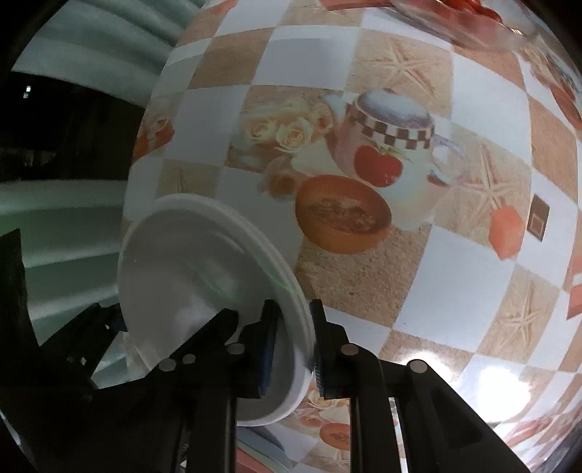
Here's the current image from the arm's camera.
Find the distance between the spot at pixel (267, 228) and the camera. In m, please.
Its depth is about 0.120 m.
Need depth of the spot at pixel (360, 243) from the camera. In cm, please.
It's roughly 10.7 cm from the lens.
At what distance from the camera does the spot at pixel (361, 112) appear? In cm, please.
9.9 cm.
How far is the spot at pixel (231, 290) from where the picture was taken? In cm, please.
It's about 12.7 cm away.
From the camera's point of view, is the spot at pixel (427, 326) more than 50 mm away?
yes
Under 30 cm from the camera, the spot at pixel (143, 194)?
yes
